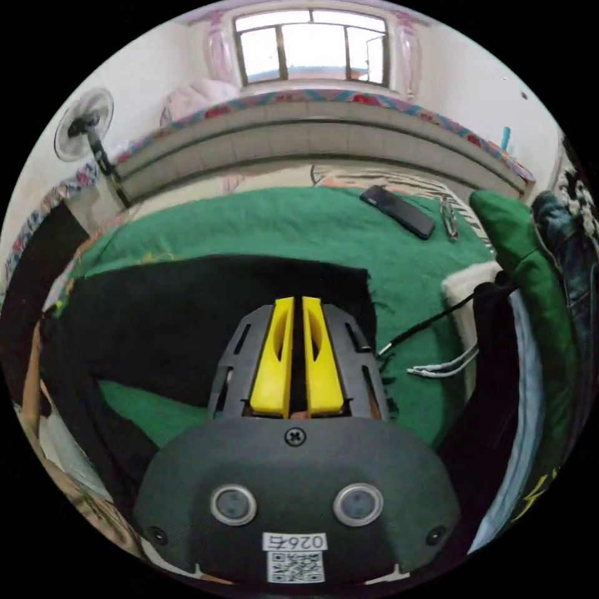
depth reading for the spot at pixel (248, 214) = 0.394 meters
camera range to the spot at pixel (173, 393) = 0.210 meters
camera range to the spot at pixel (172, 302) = 0.286 meters
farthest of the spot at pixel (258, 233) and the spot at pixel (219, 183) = the spot at pixel (219, 183)
